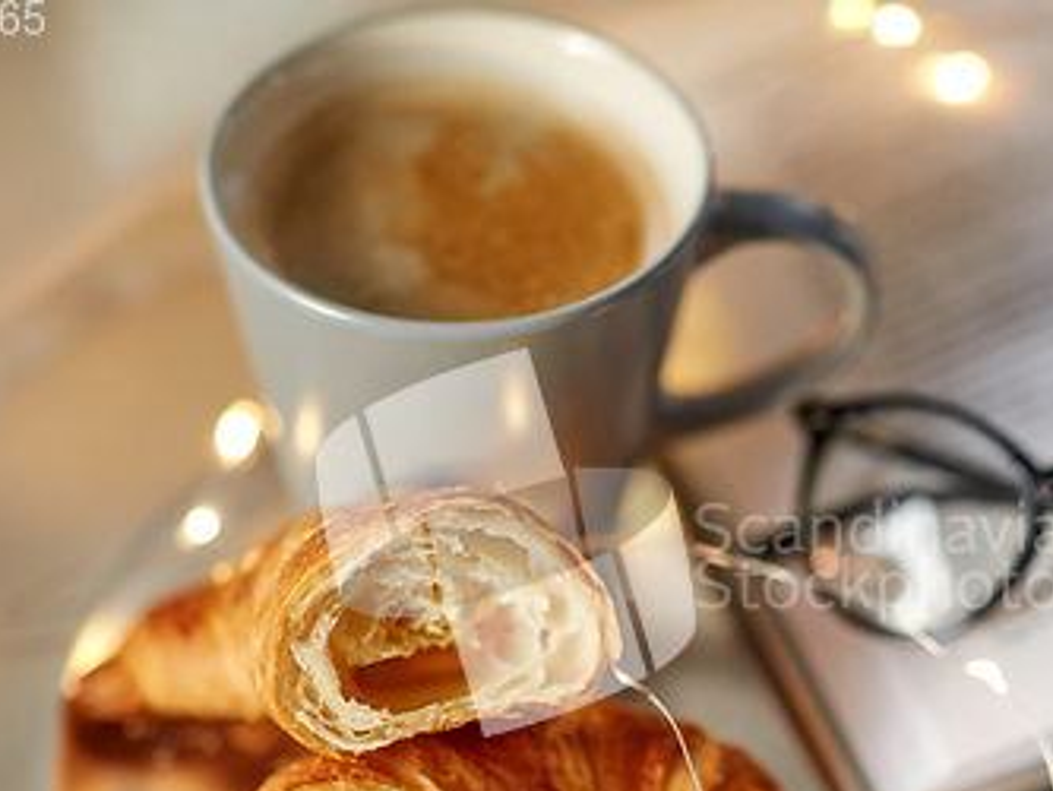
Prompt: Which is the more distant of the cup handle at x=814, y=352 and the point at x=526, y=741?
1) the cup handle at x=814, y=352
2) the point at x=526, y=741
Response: 1)

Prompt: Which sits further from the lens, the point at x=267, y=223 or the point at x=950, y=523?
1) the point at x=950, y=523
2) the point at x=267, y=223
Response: 1)

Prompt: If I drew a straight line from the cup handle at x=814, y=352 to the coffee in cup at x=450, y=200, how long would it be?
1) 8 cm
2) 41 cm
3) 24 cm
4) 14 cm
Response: 1)

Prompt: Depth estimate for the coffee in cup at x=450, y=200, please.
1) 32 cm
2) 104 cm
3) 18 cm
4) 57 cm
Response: 1)

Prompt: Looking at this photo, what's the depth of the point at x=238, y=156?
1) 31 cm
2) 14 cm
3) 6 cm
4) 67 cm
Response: 1)

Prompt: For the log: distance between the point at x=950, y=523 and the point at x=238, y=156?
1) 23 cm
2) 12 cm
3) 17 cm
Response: 3)

